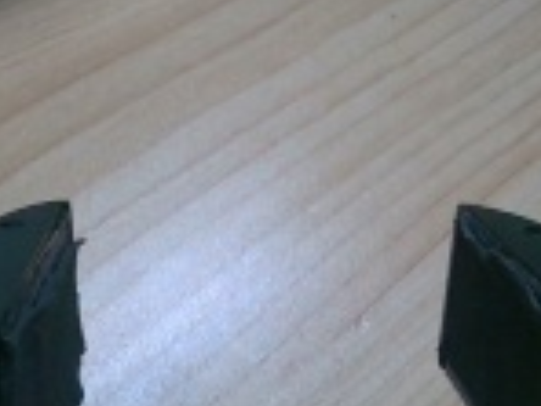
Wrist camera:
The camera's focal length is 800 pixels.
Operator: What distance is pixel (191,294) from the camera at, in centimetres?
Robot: 14.7 centimetres
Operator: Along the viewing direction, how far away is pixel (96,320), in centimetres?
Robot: 14.0 centimetres
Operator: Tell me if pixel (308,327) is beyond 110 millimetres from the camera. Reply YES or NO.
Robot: YES
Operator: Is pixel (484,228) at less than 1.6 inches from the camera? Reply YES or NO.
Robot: NO
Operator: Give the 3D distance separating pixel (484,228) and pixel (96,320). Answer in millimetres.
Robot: 72 millimetres
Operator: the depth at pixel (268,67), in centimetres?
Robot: 18.3 centimetres
